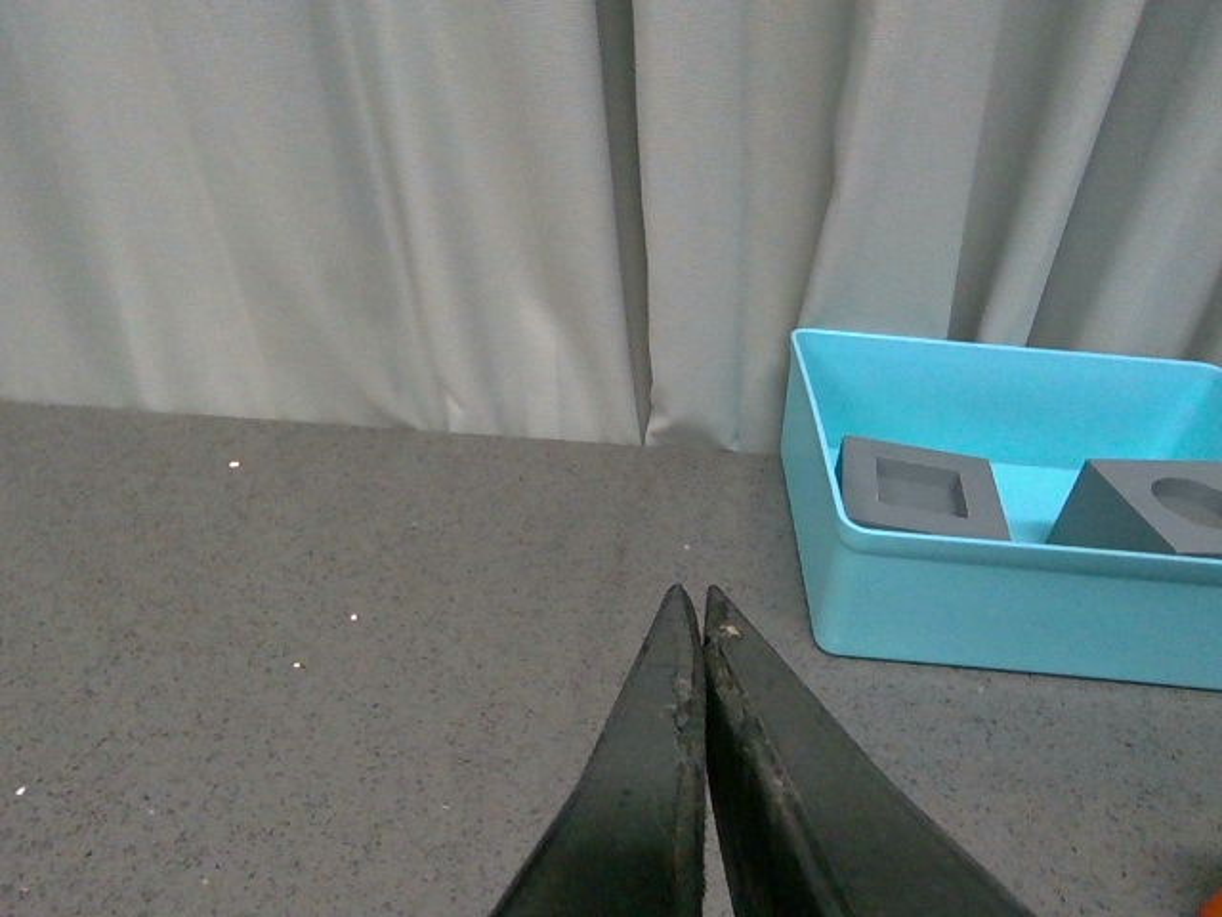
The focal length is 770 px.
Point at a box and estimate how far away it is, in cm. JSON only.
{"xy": [1020, 602], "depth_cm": 39.6}
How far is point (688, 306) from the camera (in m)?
0.54
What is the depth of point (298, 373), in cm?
60.3
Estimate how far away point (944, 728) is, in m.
0.40
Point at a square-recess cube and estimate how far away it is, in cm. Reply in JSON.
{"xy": [902, 488], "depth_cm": 45.7}
